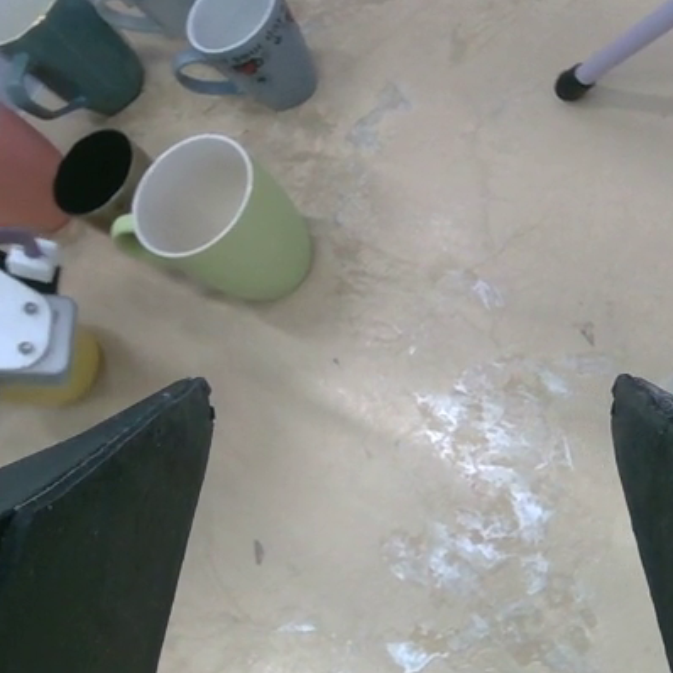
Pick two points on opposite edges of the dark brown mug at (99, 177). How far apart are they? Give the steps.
Real size ~ 6.6 cm
Opposite edges: (79, 217), (121, 134)
Size in the image = sqrt((121 - 79)**2 + (217 - 134)**2) = 93 px
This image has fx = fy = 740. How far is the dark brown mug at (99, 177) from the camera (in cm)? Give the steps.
Distance from the camera = focal length * real size / size in the image = 740 * 6.6 / 93 = 52.5 cm
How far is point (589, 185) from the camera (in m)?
0.46
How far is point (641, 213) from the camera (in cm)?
44.1
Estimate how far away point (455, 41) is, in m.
0.54
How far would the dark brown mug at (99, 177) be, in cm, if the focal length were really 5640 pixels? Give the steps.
Distance from the camera = focal length * real size / size in the image = 5640 * 6.6 / 93 = 400.3 cm
